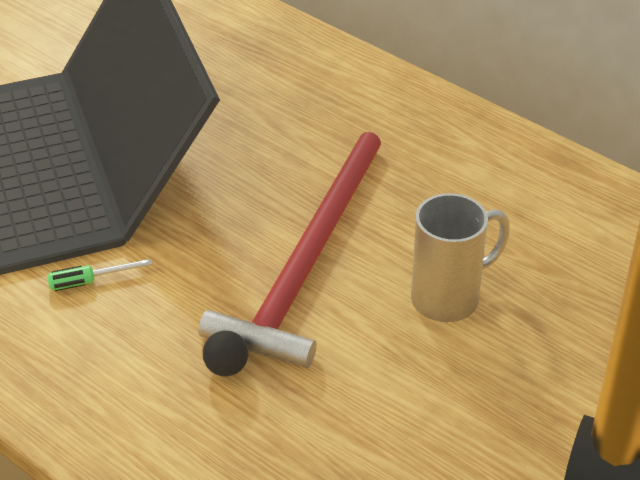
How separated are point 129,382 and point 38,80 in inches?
18.76

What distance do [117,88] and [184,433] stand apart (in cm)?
43.3

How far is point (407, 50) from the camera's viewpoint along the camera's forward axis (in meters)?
1.988

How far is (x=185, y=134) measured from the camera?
134.7cm

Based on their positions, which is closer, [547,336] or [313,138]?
[547,336]

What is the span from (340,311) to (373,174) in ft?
0.687

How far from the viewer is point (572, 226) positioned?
143.0cm

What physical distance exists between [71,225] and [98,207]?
36mm

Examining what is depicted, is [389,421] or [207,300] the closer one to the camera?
[389,421]

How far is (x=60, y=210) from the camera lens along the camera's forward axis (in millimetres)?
1430

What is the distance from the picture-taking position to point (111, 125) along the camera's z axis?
1476 mm

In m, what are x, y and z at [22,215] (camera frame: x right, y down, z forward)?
(-0.309, -0.025, 1.425)

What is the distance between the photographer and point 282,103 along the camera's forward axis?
158.3cm

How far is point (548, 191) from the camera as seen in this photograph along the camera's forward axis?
1.470 metres

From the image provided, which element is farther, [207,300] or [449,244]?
[207,300]

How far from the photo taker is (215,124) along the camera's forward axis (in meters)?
1.555

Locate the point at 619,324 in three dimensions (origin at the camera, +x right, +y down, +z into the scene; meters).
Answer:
(0.193, 0.055, 0.885)
